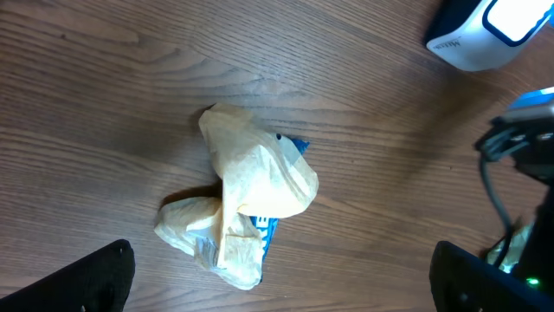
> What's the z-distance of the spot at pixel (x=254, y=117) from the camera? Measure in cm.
32.9 cm.
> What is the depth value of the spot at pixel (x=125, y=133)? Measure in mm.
297 mm.
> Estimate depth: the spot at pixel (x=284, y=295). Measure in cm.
40.7 cm.
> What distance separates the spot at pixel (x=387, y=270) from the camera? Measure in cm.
44.8 cm.
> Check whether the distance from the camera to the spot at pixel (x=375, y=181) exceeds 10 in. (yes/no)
Yes.
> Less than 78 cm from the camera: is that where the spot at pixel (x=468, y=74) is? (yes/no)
Yes.
